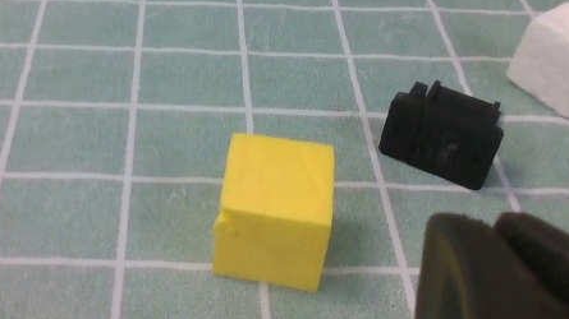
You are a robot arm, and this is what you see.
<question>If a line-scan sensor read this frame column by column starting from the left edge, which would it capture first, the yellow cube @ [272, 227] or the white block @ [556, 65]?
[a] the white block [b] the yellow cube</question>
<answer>[b] the yellow cube</answer>
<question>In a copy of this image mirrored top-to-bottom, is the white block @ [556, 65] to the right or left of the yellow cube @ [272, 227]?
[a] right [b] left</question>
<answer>[a] right</answer>
